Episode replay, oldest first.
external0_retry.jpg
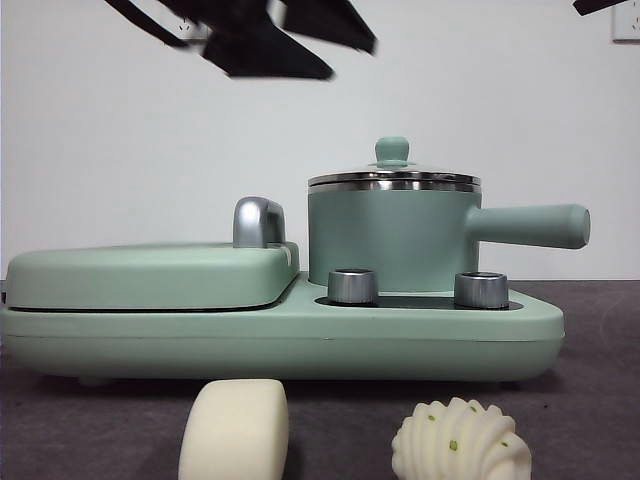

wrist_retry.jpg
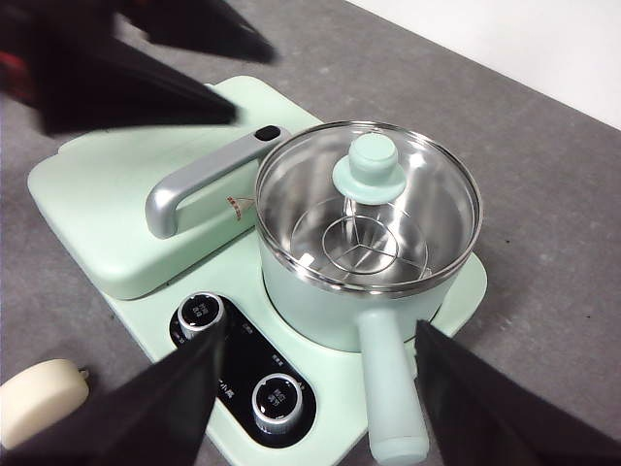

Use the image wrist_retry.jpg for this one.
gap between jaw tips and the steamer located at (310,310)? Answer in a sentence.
Distance is 17.2 centimeters.
